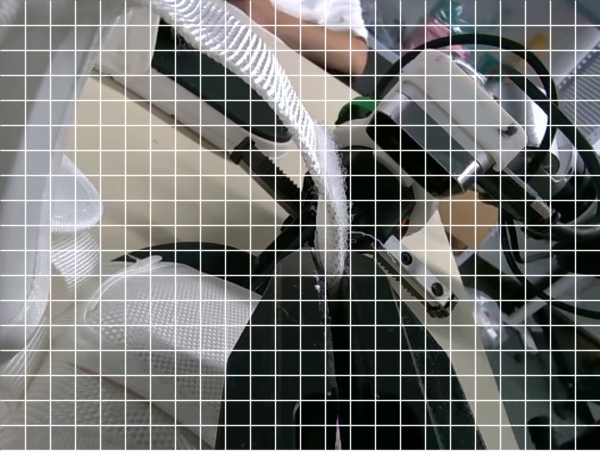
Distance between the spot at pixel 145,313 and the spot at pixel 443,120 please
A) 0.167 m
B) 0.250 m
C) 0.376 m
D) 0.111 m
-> D
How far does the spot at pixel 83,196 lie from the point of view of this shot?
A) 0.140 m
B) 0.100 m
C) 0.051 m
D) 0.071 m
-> A
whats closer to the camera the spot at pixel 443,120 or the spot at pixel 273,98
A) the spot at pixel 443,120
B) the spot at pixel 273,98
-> B
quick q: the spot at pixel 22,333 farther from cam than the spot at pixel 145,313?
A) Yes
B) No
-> B
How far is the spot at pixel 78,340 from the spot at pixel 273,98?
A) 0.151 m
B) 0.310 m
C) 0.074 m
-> C
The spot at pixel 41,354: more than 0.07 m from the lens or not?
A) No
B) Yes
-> B
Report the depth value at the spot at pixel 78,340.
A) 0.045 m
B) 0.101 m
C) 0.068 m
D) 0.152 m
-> B
